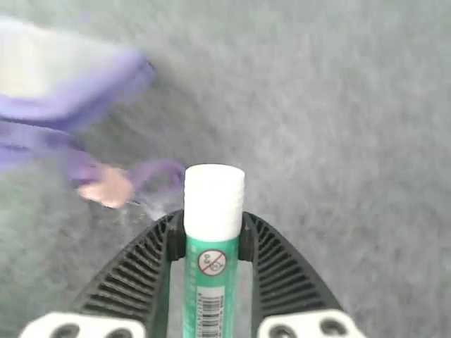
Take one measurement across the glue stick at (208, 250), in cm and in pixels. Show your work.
True size: about 1.9 cm
Edge pixels: (186, 250), (237, 251)
Size in the image = sqrt((237 - 186)^2 + (251 - 250)^2) = 51 px
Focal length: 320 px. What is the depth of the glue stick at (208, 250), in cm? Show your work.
Depth = focal length * true size / size in the image = 320 * 1.9 / 51 = 11.9 cm
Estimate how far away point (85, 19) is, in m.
0.284
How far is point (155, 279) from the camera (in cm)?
9.3
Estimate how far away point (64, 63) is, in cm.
27.0
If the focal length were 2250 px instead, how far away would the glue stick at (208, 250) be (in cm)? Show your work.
Depth = focal length * true size / size in the image = 2250 * 1.9 / 51 = 83.8 cm
